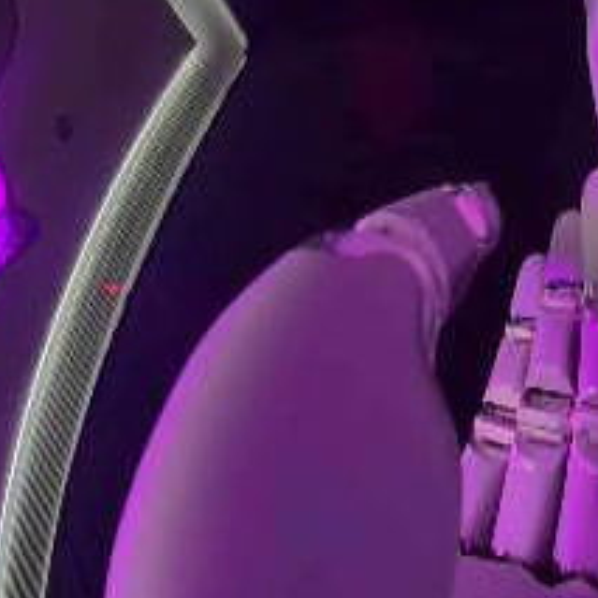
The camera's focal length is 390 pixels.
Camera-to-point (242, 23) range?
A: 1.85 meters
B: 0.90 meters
A
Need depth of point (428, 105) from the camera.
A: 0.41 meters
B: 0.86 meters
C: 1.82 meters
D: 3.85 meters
B
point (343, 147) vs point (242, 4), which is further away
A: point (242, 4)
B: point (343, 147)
A
